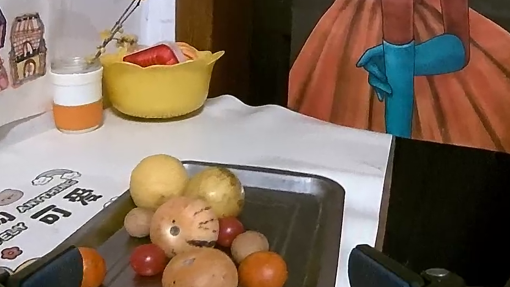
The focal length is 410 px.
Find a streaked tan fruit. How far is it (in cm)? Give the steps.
Location: (185, 225)
Edge pixels: (149, 232), (216, 216)
Size in pixels = sqrt((216 - 149)**2 + (232 - 216)**2) = 69 px
Physical size ~ 5.1 cm
Distance from the camera = focal length * physical size / size in pixels = 410 * 5.1 / 69 = 30.3 cm
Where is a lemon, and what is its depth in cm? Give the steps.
Location: (159, 181)
Edge pixels: (130, 194), (183, 165)
Size in pixels = sqrt((183 - 130)**2 + (194 - 165)**2) = 60 px
Physical size ~ 5.4 cm
Distance from the camera = focal length * physical size / size in pixels = 410 * 5.4 / 60 = 36.9 cm
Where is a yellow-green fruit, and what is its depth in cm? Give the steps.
Location: (218, 190)
Edge pixels: (195, 174), (242, 206)
Size in pixels = sqrt((242 - 195)**2 + (206 - 174)**2) = 57 px
Physical size ~ 4.8 cm
Distance from the camera = focal length * physical size / size in pixels = 410 * 4.8 / 57 = 34.5 cm
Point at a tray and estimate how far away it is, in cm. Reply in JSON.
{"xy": [312, 204], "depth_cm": 39.1}
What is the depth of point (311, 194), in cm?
41.1
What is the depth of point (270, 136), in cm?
59.9
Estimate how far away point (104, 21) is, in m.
0.68
